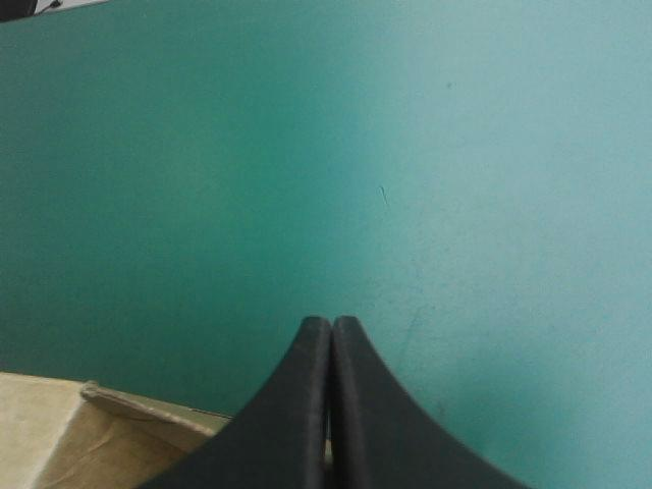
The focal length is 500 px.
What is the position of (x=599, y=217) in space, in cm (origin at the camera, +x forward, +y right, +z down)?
(29.5, 15.9, -0.2)

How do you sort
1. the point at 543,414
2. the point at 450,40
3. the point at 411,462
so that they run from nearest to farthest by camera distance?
the point at 411,462 < the point at 543,414 < the point at 450,40

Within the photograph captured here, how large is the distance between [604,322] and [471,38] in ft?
0.68

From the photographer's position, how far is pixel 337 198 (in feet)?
1.15

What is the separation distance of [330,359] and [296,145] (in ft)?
0.94

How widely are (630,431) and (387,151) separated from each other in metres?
0.21

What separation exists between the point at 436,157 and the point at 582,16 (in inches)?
5.21

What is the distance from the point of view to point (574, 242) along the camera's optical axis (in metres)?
0.29

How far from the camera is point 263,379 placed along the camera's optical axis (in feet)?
1.08

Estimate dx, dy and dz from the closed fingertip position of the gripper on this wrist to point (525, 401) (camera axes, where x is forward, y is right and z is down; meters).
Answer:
(0.158, 0.109, 0.068)

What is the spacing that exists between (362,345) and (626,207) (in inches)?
10.00

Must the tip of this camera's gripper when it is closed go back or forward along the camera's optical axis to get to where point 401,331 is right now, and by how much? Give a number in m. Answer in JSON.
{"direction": "forward", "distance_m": 0.188}

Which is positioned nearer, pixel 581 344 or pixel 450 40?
pixel 581 344

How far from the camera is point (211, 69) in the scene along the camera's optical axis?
0.42 metres

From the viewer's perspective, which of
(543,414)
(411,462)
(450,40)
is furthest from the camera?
(450,40)

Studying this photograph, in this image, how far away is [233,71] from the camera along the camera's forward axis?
16.33 inches

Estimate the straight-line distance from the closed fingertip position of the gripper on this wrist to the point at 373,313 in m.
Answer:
0.20

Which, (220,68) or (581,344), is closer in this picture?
(581,344)

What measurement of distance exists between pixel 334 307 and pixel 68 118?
30.4cm

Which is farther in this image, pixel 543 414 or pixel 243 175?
pixel 243 175

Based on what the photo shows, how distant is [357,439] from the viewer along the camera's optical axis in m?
0.07

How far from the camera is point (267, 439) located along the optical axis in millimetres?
70

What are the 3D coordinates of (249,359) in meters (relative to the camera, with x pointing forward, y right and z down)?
(0.337, -0.051, 0.092)

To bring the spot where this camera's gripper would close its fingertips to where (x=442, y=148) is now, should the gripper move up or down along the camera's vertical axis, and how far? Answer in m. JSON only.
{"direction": "up", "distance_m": 0.081}

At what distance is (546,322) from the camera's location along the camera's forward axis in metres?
0.29

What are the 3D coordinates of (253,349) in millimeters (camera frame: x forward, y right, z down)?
(338, -48, 87)

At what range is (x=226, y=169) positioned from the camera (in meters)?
0.39
